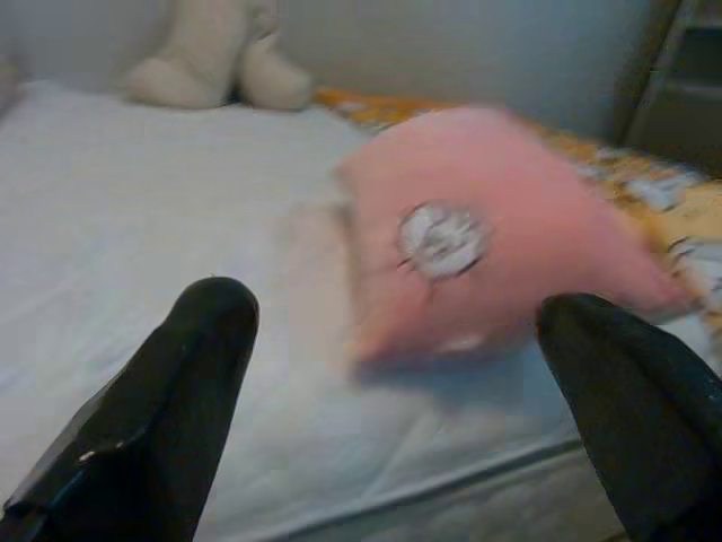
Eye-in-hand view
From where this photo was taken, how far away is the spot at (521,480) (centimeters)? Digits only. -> 43.2
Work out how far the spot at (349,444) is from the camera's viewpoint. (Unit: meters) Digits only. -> 0.358
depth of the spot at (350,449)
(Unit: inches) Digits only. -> 14.0
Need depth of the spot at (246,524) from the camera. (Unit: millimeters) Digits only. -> 318
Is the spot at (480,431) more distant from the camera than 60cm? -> no
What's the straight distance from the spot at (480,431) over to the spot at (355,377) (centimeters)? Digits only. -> 11.9
